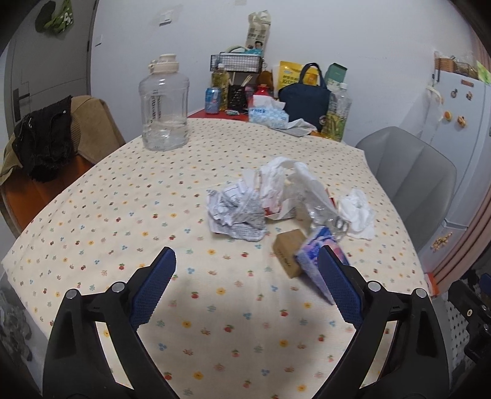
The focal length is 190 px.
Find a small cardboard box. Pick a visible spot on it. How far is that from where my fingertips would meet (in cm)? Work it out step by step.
Where the fingertips would meet: at (244, 245), depth ≈ 13.1 cm
Small cardboard box: at (290, 250), depth ≈ 18.6 cm
Ahead = object depth - fingertip depth = 18.6 - 13.1 = 5.5 cm
Right of the fingertips ≈ 4.7 cm
Down from the fingertips ≈ 2.1 cm
Distance = √(ahead² + right² + down²) = √(5.5² + 4.7² + 2.1²) = 7.5 cm
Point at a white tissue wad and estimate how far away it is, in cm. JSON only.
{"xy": [357, 211], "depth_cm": 26.9}
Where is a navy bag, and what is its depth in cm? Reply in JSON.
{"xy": [303, 95], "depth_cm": 64.1}
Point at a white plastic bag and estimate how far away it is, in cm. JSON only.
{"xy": [282, 181], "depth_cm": 24.7}
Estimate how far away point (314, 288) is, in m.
0.177
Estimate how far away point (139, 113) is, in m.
1.116
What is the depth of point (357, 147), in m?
0.658
